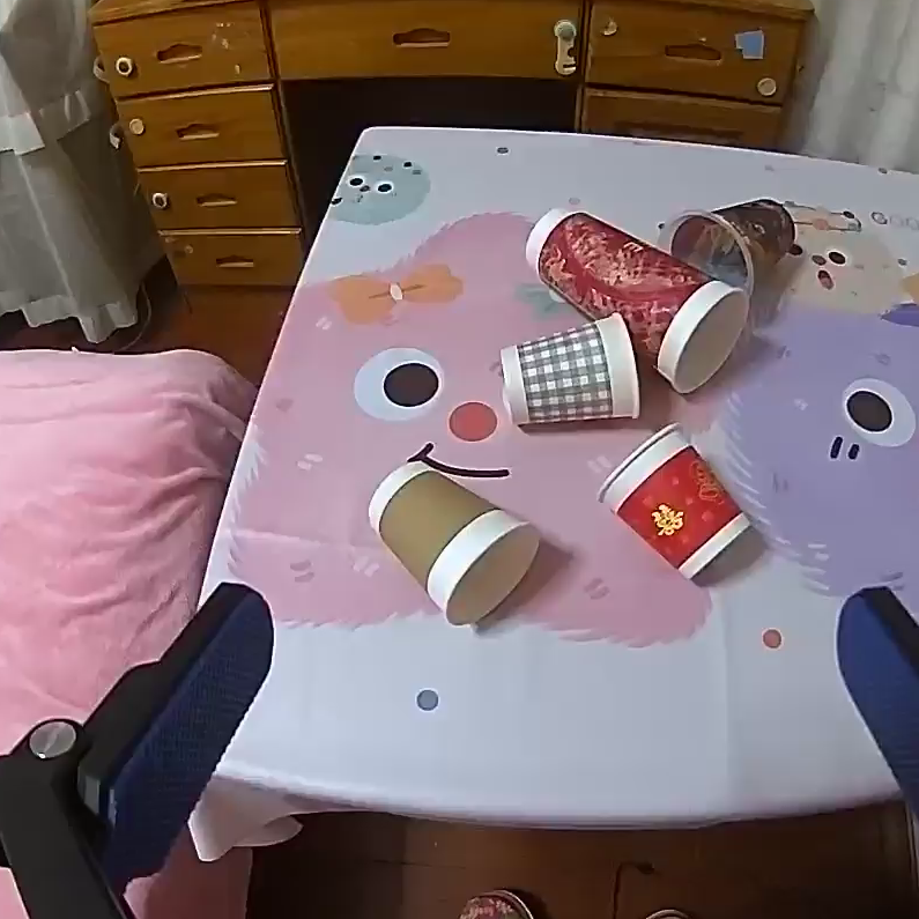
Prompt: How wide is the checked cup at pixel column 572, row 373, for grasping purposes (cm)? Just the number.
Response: 7.5

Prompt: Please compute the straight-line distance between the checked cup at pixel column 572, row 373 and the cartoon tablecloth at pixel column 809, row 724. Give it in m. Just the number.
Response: 0.319

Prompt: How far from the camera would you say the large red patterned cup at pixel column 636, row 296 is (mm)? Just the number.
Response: 576

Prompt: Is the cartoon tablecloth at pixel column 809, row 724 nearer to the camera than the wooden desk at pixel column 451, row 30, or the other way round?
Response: cartoon tablecloth

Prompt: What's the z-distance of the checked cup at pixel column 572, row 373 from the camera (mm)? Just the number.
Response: 547

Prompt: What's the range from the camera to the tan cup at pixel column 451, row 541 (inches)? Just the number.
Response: 17.2

